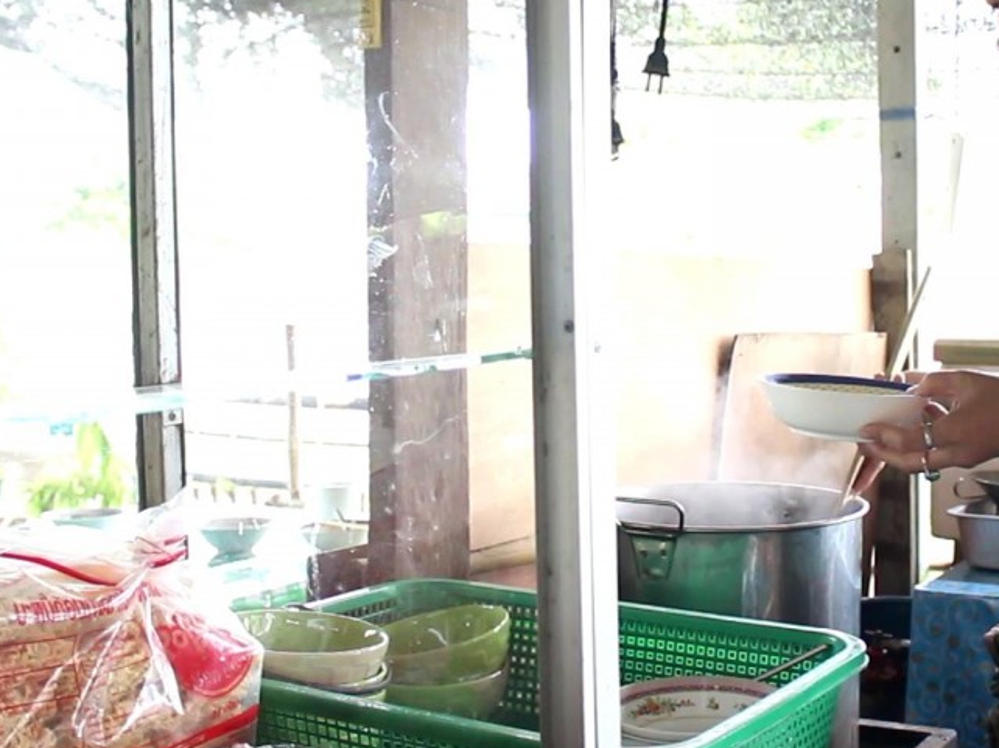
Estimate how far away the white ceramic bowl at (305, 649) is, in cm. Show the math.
Edge pixels: (239, 619), (389, 639)
Physical span ≈ 16.1 cm
Span in pixels = √((389 - 239)² + (639 - 619)²) = 151 px
Focal length ≈ 1290 px
Depth = focal length × physical span / span in pixels = 1290 × 16.1 / 151 = 137.5 cm
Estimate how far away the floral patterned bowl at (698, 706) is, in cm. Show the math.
Edge pixels: (621, 704), (776, 688)
Physical span ≈ 16.9 cm
Span in pixels = √((776 - 621)² + (704 - 688)²) = 156 px
Depth = focal length × physical span / span in pixels = 1290 × 16.9 / 156 = 139.7 cm
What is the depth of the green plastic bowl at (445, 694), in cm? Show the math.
Edge pixels: (384, 700), (507, 686)
Physical span ≈ 12.4 cm
Span in pixels = √((507 - 384)² + (700 - 686)²) = 124 px
Depth = focal length × physical span / span in pixels = 1290 × 12.4 / 124 = 129.0 cm
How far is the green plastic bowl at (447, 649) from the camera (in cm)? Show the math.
Edge pixels: (388, 651), (510, 638)
Physical span ≈ 13.3 cm
Span in pixels = √((510 - 388)² + (651 - 638)²) = 123 px
Depth = focal length × physical span / span in pixels = 1290 × 13.3 / 123 = 139.5 cm
